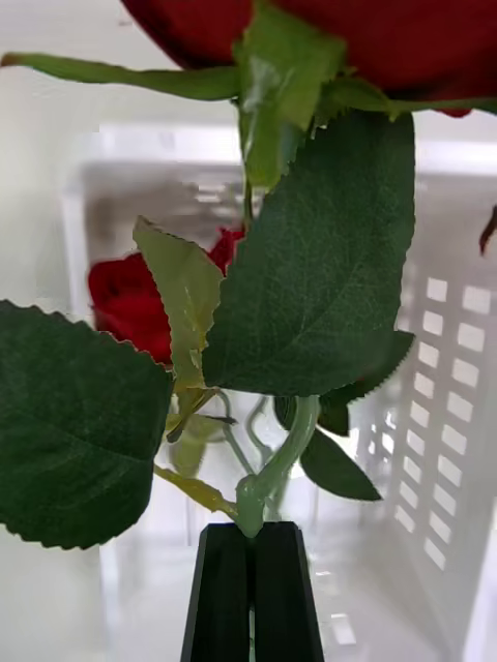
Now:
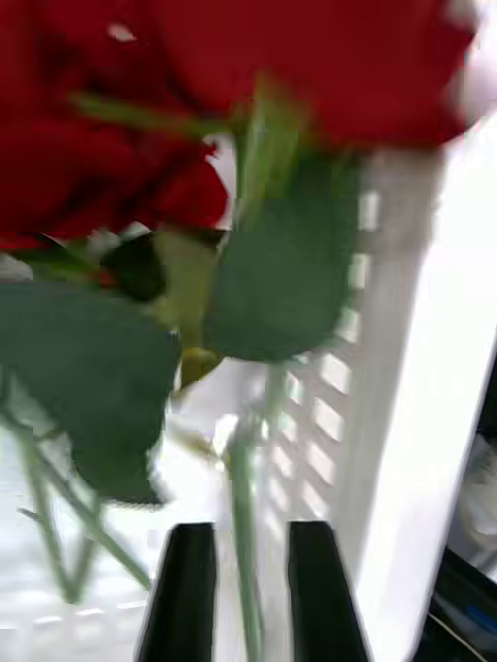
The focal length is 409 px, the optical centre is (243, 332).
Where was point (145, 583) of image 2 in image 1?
hidden
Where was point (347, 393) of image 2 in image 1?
[468, 421]
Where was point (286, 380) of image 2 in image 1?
[412, 408]
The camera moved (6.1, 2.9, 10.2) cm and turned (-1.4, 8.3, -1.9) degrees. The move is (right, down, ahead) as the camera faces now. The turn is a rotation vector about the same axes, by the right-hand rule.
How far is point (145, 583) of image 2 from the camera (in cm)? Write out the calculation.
In image 1: hidden, so can't triangulate
Depth: about 27.5 cm
